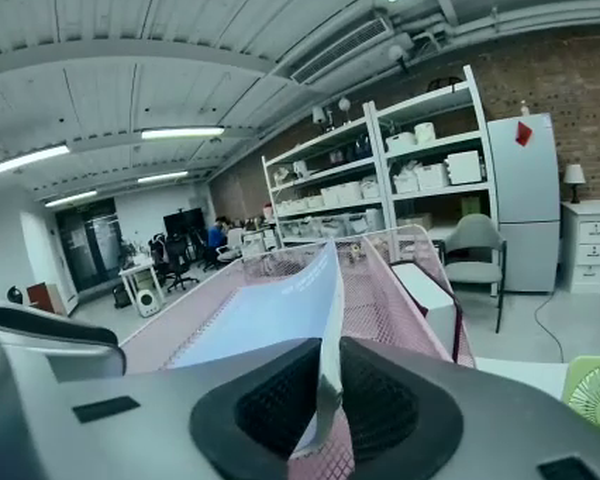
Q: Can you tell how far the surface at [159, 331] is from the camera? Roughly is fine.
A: 0.19 meters
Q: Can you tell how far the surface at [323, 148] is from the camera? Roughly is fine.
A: 2.78 meters
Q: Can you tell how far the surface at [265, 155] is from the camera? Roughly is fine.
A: 4.39 meters
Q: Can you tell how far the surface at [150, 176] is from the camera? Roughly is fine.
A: 4.54 meters
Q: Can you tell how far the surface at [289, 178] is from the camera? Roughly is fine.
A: 3.10 meters
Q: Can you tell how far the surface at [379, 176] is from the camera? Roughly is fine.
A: 1.96 meters
